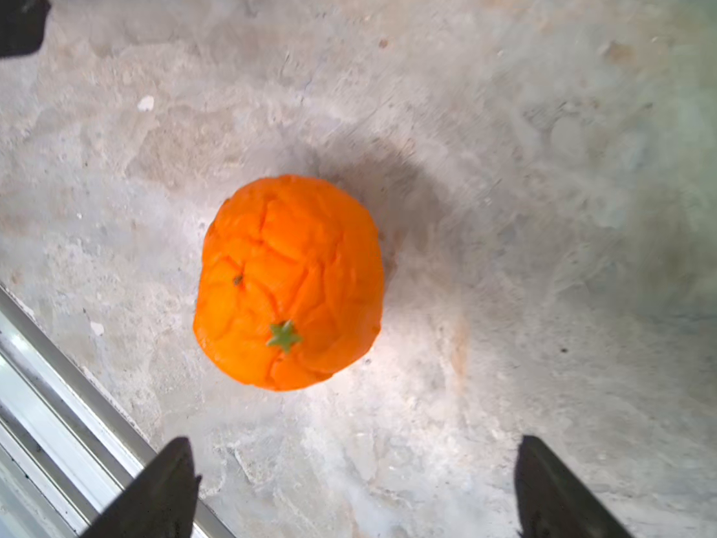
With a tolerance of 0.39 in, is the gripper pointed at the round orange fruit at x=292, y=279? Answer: No
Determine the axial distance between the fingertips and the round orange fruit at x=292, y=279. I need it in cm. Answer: 5.0 cm
